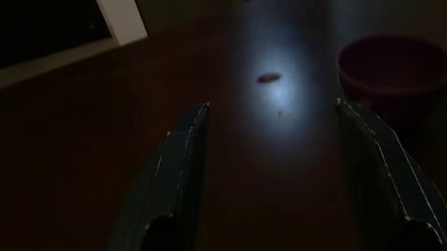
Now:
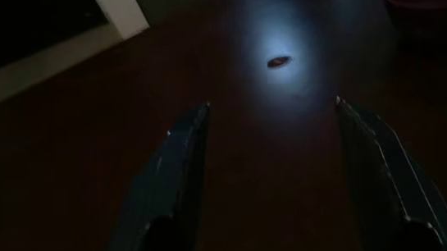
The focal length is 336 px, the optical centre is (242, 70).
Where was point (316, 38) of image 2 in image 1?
[308, 59]
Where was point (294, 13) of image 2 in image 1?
[290, 35]
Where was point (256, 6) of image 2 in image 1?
[254, 26]
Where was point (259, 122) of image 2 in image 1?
[243, 132]
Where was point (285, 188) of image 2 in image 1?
[261, 197]
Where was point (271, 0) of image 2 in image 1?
[270, 22]
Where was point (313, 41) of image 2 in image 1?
[306, 62]
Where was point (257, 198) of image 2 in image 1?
[231, 205]
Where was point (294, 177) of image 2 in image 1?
[272, 187]
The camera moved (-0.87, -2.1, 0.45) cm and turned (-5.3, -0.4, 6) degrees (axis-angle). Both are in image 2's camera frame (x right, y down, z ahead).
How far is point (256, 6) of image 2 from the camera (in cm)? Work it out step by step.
Match in image 1: (254, 26)
Lens distortion: small
Corrected for the turn = (254, 26) rotated by (5.3, 0.4, -6) degrees = (250, -7)
Parallax in y = -7 - 6 = -13 px
Pixels from centre = -7 - 70 = -77 px
Depth = (focal length × move down - pixels from centre × move ahead) / parallax = (336 × (-2.1) - (-77) × 0.45) / (-13) = (-705.6 - (-34.65)) / (-13) = -670.95 / (-13) = 51.6 cm
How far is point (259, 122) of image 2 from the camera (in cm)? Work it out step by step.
Match in image 1: (243, 132)
Lens distortion: small
Corrected for the turn = (243, 132) rotated by (5.3, 0.4, -6) degrees = (250, 100)
Parallax in y = 100 - 122 = -22 px
Pixels from centre = 100 - 70 = 30 px
Depth = (focal length × move down - pixels from centre × move ahead) / parallax = (336 × (-2.1) - 30 × 0.45) / (-22) = (-705.6 - 13.5) / (-22) = -719.1 / (-22) = 32.7 cm
